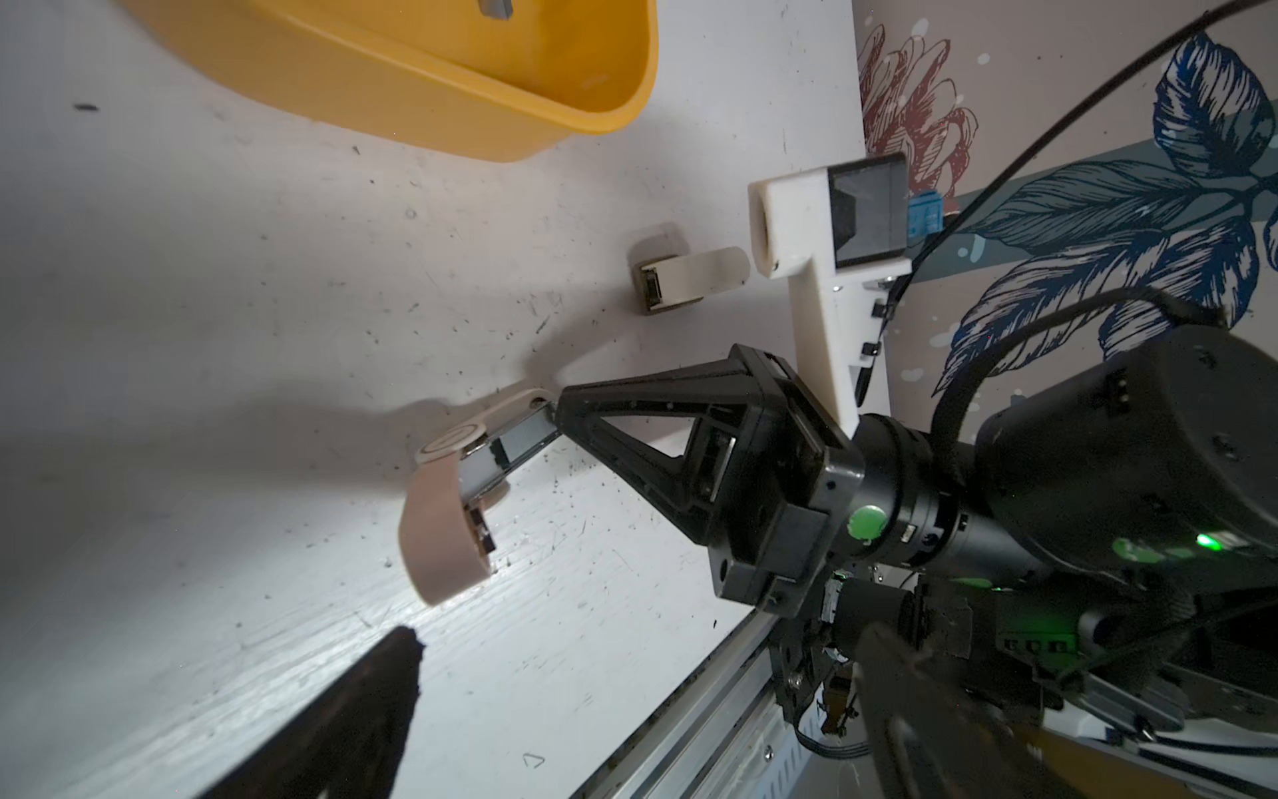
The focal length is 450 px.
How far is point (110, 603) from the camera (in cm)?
11.6
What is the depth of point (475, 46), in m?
0.189
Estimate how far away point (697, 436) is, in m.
0.179
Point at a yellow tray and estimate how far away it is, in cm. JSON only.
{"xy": [423, 73], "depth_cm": 11.2}
